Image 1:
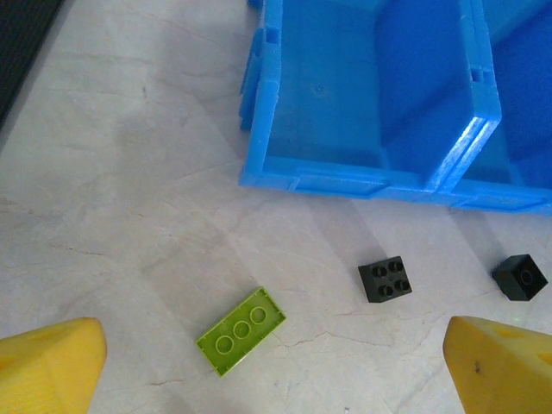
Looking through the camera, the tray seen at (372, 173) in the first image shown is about 26cm away.
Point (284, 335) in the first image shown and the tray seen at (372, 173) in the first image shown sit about 14cm from each other.
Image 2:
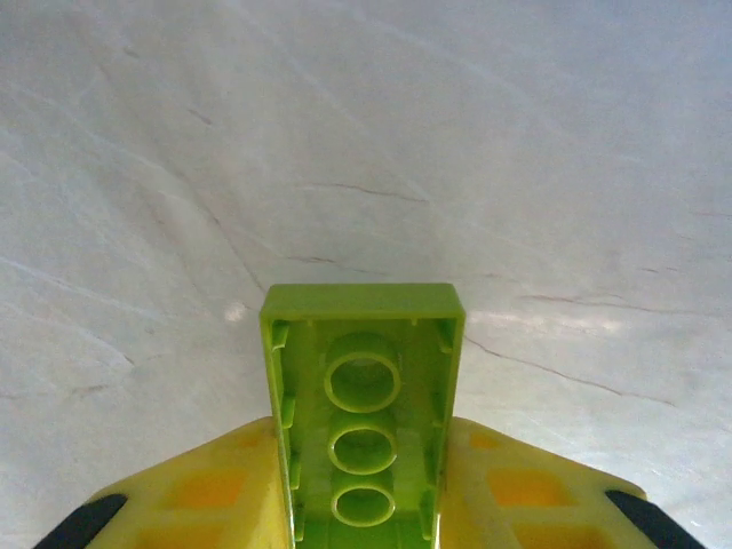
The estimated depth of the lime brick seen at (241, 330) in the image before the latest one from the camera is 25cm.
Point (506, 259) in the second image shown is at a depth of 10cm.
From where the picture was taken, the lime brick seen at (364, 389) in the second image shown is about 8cm away.
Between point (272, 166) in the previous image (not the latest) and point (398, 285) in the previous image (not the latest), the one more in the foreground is point (272, 166) in the previous image (not the latest).
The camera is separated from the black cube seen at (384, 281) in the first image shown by 28cm.
